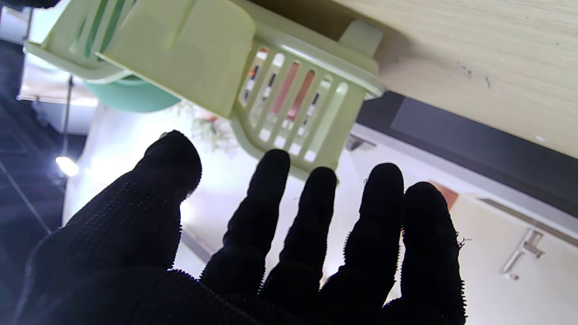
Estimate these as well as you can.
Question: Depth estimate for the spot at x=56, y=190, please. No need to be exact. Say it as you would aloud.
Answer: Two hundred ninety-eight centimetres

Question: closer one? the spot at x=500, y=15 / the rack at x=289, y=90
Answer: The spot at x=500, y=15

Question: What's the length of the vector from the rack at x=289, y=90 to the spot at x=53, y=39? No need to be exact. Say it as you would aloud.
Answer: Thirty-one centimetres

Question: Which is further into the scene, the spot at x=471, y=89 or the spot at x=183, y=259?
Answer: The spot at x=183, y=259

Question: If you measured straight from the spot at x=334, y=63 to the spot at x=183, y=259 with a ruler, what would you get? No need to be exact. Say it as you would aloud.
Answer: Ninety-seven centimetres

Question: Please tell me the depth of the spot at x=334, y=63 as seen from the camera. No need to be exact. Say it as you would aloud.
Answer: Twenty-seven centimetres

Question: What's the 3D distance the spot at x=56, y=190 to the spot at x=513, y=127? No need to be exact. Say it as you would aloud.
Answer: Four hundred six centimetres

